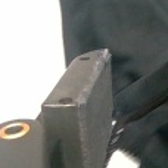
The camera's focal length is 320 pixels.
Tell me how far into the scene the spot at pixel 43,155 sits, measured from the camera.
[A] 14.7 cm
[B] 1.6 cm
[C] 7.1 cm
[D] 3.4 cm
[C]
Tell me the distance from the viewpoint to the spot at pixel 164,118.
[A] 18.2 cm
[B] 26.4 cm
[A]
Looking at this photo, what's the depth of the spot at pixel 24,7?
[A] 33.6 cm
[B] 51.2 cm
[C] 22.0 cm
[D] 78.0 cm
[C]
